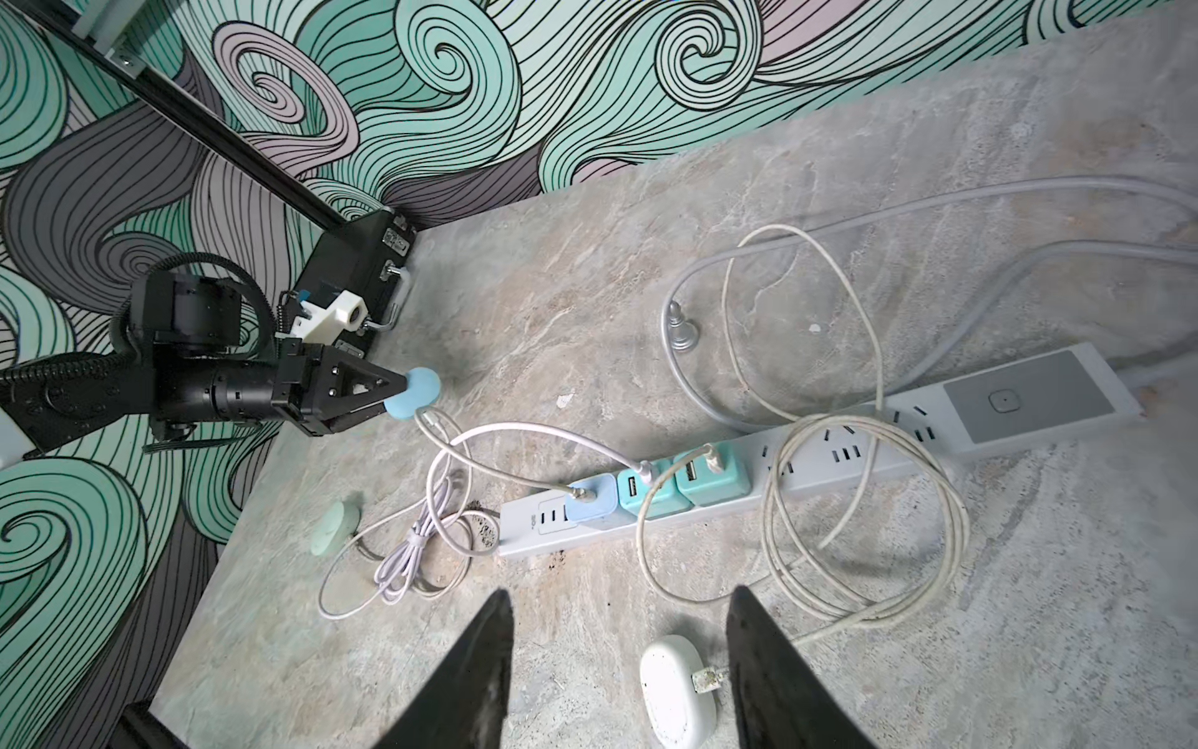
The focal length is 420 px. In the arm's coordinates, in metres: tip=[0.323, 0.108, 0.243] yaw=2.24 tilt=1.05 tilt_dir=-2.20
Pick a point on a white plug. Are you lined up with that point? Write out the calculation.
White plug: pixel (680, 708)
Spot straight below the gripper: (763, 628)
Offset right in the image ≈ -0.057 m
Offset up in the image ≈ -0.043 m
Image right, in the arm's axes = (cos(yaw), sin(yaw)) = (cos(2.24), sin(2.24)) = (-0.620, 0.784)
Image up, in the arm's axes = (-sin(yaw), cos(yaw)) = (-0.784, -0.620)
Move = offset right × image right + offset up × image up = -0.057 × (-0.620, 0.784) + (-0.043) × (-0.784, -0.620) = (0.069, -0.018) m
New position = tip + move = (0.323, 0.108) + (0.069, -0.018) = (0.392, 0.090) m
Length of the move = √(0.069² + (-0.018)²) = 0.071 m
Lined up (within 0.02 m)? 0.071 ≥ 0.02, so no
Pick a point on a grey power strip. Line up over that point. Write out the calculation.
Grey power strip: pixel (1046, 399)
Spot straight below the gripper: (763, 628)
Offset right in the image ≈ 0.184 m
Offset up in the image ≈ 0.110 m
Image right, in the arm's axes = (cos(yaw), sin(yaw)) = (cos(2.24), sin(2.24)) = (-0.620, 0.784)
Image up, in the arm's axes = (-sin(yaw), cos(yaw)) = (-0.784, -0.620)
Move = offset right × image right + offset up × image up = 0.184 × (-0.620, 0.784) + 0.110 × (-0.784, -0.620) = (-0.200, 0.076) m
New position = tip + move = (0.323, 0.108) + (-0.200, 0.076) = (0.123, 0.184) m
Length of the move = √((-0.200)² + 0.076²) = 0.214 m
Lined up already (within 0.02 m)? 0.214 ≥ 0.02, so no
